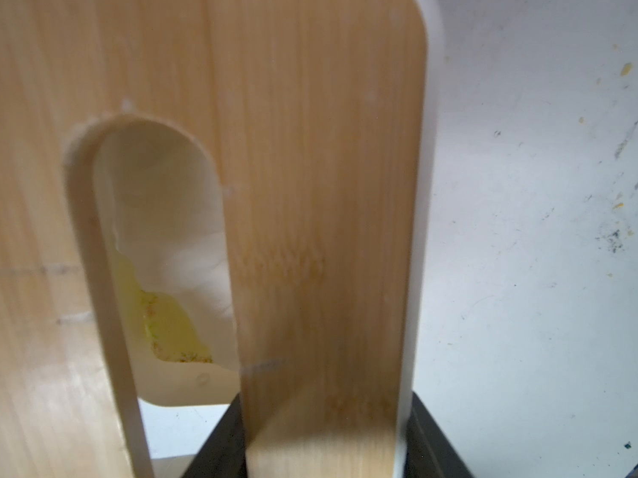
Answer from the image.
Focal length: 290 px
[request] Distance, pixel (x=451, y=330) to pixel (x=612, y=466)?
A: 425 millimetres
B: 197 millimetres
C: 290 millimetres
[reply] C: 290 millimetres
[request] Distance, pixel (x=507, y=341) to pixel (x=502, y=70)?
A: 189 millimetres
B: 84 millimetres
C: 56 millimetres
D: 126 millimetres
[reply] A: 189 millimetres
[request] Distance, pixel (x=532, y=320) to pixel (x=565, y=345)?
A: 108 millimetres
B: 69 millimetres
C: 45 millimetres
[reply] C: 45 millimetres
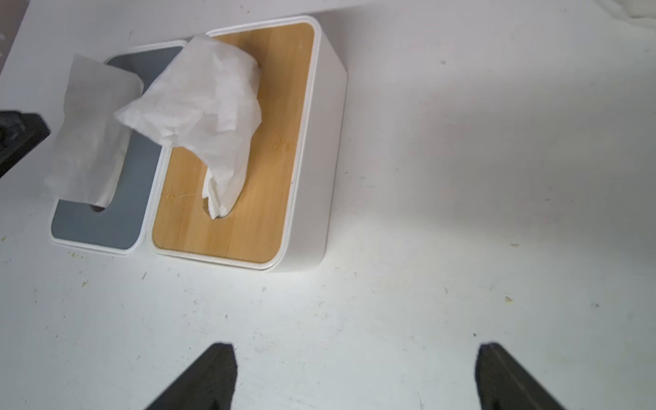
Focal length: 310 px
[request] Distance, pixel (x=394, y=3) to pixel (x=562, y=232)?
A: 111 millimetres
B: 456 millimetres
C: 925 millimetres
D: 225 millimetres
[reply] D: 225 millimetres
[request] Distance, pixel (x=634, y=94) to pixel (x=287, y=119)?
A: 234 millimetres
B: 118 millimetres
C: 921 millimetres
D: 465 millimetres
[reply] A: 234 millimetres
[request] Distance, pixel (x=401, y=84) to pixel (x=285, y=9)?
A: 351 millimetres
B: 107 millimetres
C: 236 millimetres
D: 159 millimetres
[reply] D: 159 millimetres
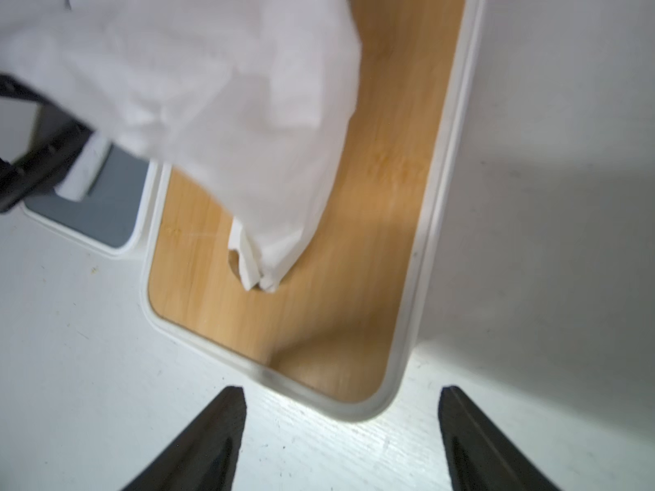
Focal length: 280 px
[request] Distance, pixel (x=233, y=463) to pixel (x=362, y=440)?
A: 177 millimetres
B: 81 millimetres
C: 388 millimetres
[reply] B: 81 millimetres
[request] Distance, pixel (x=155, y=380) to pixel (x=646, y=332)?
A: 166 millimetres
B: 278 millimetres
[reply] B: 278 millimetres
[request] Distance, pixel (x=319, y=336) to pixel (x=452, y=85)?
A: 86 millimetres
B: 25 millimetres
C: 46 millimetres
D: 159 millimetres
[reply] A: 86 millimetres
